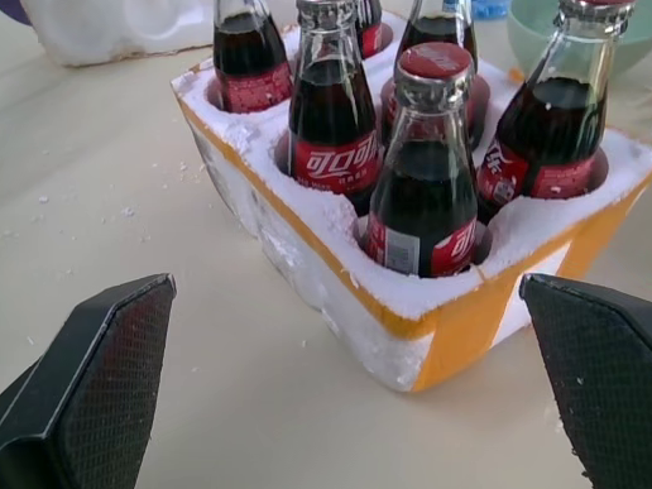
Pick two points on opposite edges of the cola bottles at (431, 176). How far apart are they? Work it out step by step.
Actual size ≈ 9.7 cm
Edge pixels: (414, 273), (455, 44)
Size in pixels = √((455 - 414)² + (273 - 44)²) = 233 px
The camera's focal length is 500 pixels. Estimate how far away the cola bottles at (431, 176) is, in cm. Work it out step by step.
Depth = focal length · actual size / size in pixels = 500 · 9.7 / 233 = 20.8 cm
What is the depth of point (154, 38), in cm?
56.0
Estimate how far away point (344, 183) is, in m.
0.270
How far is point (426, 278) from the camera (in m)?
0.222
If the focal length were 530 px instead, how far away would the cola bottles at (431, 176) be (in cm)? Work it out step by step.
Depth = focal length · actual size / size in pixels = 530 · 9.7 / 233 = 22.1 cm
